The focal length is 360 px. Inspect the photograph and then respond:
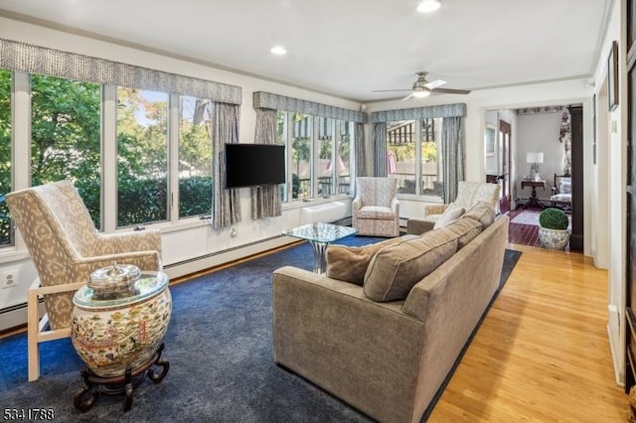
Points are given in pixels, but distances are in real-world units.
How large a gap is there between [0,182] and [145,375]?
2044mm

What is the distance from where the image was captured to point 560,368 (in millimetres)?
2273

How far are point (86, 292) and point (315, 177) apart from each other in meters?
4.47

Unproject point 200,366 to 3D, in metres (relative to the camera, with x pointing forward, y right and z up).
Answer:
(2.29, -0.75, -0.99)

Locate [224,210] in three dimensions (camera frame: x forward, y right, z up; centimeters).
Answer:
(442, -116, 2)

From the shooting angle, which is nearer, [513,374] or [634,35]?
[634,35]

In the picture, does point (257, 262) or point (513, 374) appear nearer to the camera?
point (513, 374)

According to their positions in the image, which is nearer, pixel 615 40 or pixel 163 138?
pixel 615 40

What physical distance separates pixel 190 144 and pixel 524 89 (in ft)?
15.7

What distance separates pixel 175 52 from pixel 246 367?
322 cm

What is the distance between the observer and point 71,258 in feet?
7.45

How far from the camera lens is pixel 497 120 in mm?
7781

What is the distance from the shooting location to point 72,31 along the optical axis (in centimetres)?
309

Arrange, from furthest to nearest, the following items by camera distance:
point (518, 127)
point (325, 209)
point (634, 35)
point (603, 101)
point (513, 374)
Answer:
point (518, 127) > point (325, 209) > point (603, 101) > point (513, 374) > point (634, 35)

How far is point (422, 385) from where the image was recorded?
5.49ft

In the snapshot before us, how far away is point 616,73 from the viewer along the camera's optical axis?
2195 mm

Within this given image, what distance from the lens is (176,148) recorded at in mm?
4062

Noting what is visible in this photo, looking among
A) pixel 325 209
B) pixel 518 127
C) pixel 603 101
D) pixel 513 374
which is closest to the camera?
pixel 513 374

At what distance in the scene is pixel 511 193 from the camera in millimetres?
9016

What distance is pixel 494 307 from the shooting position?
3.22m

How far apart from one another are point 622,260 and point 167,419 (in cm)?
262

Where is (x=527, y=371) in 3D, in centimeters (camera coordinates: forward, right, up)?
(224, 131, -100)

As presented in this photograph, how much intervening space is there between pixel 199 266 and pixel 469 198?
3.93 m
